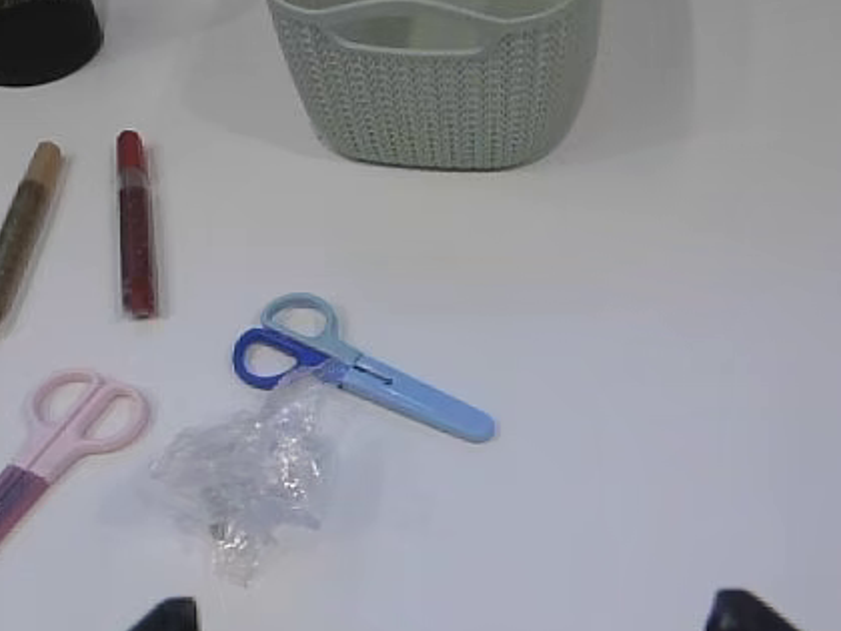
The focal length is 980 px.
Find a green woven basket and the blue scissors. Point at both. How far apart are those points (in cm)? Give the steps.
Green woven basket: pixel (435, 63), depth ≈ 44.2 cm
Blue scissors: pixel (363, 373), depth ≈ 42.1 cm
Difference in the image plane ≈ 14.3 cm
Depth difference = 44.2 - 42.1 = 2.1 cm
Straight-line distance = √(difference in the image plane² + depth difference²) = √(14.3² + 2.1²) = 14.5 cm
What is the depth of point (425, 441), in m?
0.407
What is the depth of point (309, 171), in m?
0.512
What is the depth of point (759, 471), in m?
0.391
